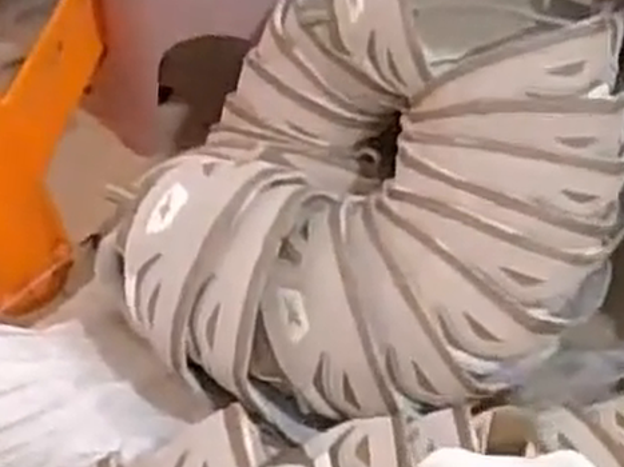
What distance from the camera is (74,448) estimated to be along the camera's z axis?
2.359ft

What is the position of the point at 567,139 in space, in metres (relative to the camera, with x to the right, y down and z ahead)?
(0.173, -0.064, 0.697)

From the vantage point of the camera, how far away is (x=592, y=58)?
70.7 centimetres

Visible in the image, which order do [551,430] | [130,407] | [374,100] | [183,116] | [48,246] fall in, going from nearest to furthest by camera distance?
[551,430]
[130,407]
[374,100]
[48,246]
[183,116]

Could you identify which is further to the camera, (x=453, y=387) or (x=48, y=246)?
(x=48, y=246)

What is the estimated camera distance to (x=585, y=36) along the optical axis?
0.719 m

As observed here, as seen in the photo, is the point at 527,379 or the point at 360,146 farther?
the point at 360,146

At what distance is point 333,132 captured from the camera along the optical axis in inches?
32.91

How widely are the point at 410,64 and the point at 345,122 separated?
91 mm

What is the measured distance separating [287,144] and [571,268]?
0.261 m

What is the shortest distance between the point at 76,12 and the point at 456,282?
0.486 meters

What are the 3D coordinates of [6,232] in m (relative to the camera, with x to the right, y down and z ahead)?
(-0.267, -0.001, 0.939)

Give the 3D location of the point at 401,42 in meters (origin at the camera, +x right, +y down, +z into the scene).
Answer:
(0.066, -0.141, 0.758)

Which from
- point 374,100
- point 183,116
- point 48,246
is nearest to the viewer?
point 374,100

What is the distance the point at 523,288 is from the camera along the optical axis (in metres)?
0.670

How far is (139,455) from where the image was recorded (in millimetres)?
699

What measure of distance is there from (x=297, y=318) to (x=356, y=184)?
168 mm

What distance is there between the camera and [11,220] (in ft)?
3.072

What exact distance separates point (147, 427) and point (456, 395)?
0.207 m

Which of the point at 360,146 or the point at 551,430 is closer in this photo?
the point at 551,430

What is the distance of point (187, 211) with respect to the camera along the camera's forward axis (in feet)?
2.272

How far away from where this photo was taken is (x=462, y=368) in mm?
680

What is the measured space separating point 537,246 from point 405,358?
0.370ft
